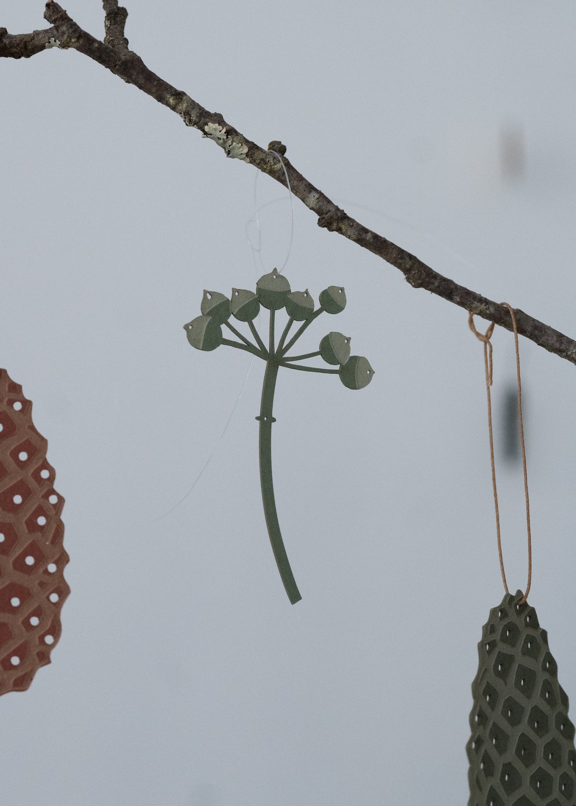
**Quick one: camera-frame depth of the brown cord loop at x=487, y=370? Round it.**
Roughly 15 inches.

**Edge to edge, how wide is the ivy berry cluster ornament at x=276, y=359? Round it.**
I'd say 2 inches.

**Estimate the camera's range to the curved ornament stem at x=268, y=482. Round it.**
It's 14 inches away.

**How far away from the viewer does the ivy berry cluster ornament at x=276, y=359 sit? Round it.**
I'd say 14 inches.

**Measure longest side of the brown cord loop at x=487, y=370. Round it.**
Somewhere around 4 inches.

